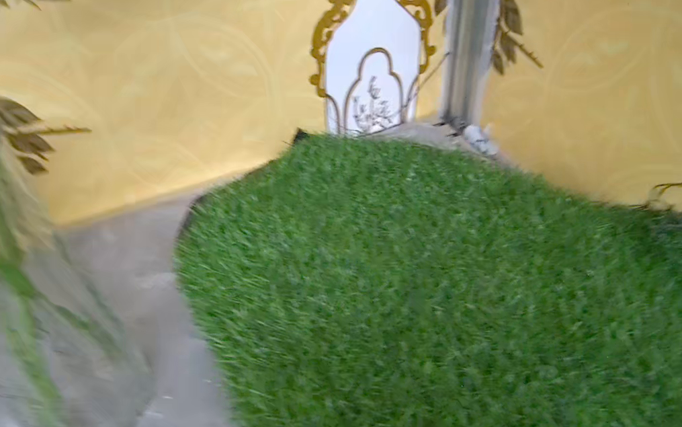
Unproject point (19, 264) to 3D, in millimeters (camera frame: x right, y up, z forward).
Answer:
(-151, -23, 204)

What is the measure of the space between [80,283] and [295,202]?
199 millimetres

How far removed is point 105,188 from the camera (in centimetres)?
48.5

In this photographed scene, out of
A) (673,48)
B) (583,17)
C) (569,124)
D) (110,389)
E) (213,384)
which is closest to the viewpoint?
(110,389)

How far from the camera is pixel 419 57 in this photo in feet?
1.887

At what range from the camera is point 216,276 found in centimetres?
33.7

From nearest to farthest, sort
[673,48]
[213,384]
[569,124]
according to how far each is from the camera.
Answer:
1. [213,384]
2. [673,48]
3. [569,124]

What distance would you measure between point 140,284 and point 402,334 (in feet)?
0.753

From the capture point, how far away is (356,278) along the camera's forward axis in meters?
0.343

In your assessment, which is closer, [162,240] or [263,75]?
[162,240]

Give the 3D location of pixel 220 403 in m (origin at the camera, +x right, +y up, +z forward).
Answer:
(-0.083, -0.123, 0.300)

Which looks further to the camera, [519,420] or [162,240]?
[162,240]

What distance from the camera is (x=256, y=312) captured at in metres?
0.315

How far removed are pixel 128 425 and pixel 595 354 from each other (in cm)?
31.3

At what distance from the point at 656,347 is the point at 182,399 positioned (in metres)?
0.320

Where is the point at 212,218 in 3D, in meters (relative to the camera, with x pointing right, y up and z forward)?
(-0.108, -0.005, 0.375)

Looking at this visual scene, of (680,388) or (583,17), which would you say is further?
(583,17)

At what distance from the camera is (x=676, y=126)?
0.378 m

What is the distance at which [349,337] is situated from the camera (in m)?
0.306

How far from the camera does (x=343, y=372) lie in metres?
0.287

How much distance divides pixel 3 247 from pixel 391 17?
45.2 cm

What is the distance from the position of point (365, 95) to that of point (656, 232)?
0.330 meters

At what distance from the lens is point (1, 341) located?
0.707 ft
